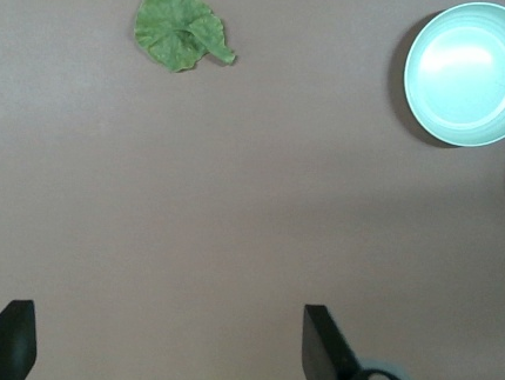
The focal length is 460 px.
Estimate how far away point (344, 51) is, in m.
0.65
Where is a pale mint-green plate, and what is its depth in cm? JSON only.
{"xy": [473, 74], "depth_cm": 64.8}
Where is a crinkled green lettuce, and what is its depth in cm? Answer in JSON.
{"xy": [180, 30], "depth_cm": 63.5}
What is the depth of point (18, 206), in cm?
66.4
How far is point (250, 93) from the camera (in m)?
0.65
